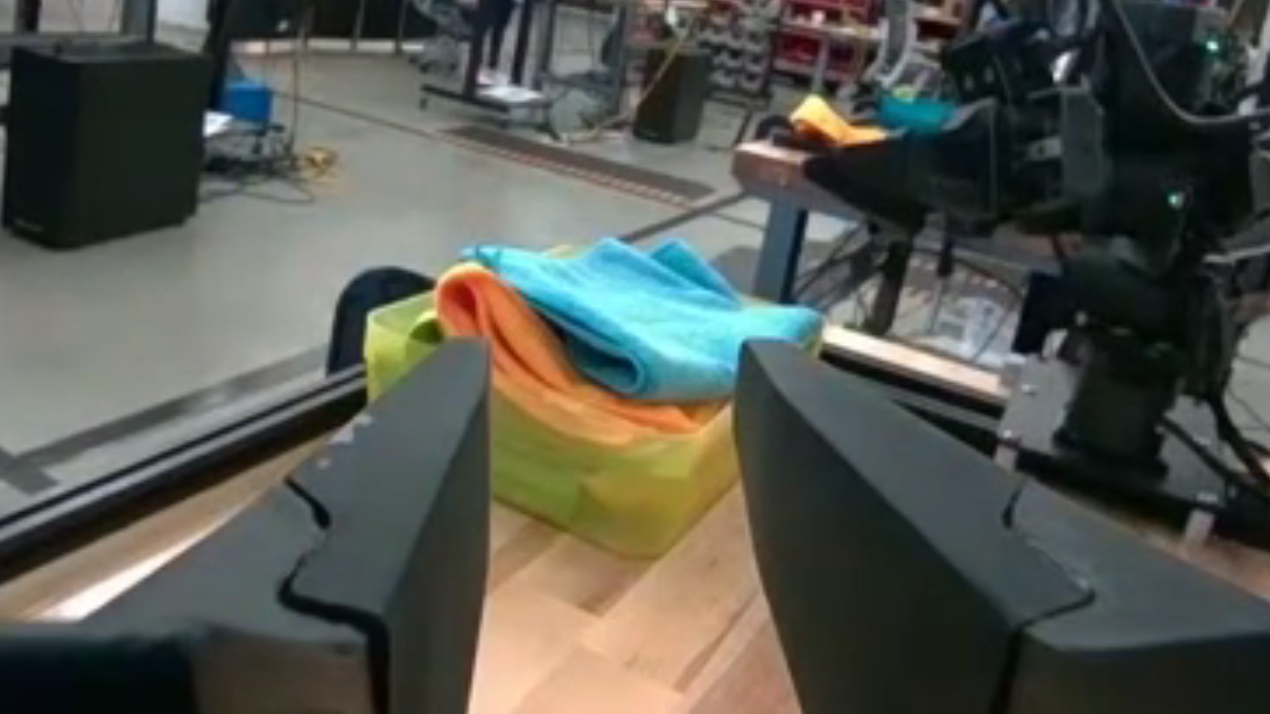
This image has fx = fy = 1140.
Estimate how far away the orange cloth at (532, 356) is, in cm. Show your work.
Real size ≈ 13.1 cm
Endpoints: (436, 299), (665, 435)
Size in pixels = √((665 − 436)² + (435 − 299)²) = 266 px
Distance from the camera = focal length × real size ÷ size in pixels = 1140 × 13.1 ÷ 266 = 56.1 cm
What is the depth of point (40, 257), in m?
3.228
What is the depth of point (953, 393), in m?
0.780
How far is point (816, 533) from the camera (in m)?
0.086
